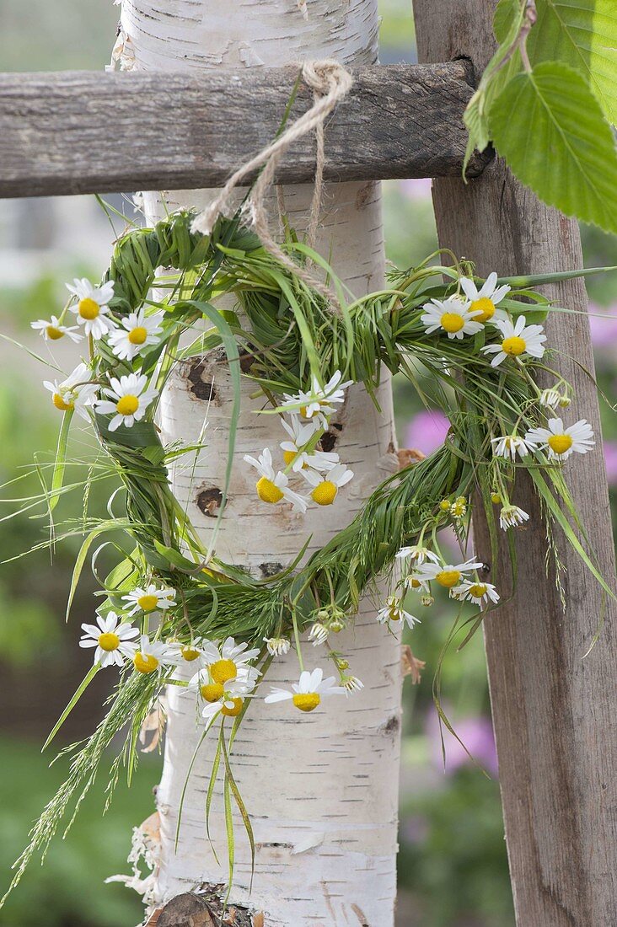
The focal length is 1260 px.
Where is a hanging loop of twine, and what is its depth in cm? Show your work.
Pixel: (270, 157)
Edges: (264, 246), (327, 58)
Span in the image = √((327 - 264)² + (246 - 58)²) = 198 px
Physical span ≈ 8.0 cm
Depth = focal length · physical span / span in the image = 1260 · 8.0 / 198 = 50.9 cm
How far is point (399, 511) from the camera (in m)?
0.558
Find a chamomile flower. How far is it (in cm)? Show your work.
Pixel: (307, 691)
Edges: (264, 700), (341, 686)
Span in the image = √((341 - 264)² + (700 - 686)²) = 78 px
Physical span ≈ 3.4 cm
Depth = focal length · physical span / span in the image = 1260 · 3.4 / 78 = 54.9 cm
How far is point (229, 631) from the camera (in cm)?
56.9
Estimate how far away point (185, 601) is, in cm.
57.1
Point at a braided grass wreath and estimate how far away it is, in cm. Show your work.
Pixel: (302, 392)
Edges: (18, 860), (589, 271)
Span in the image = √((589 - 18)² + (860 - 271)²) = 820 px
Physical span ≈ 35.7 cm
Depth = focal length · physical span / span in the image = 1260 · 35.7 / 820 = 54.9 cm
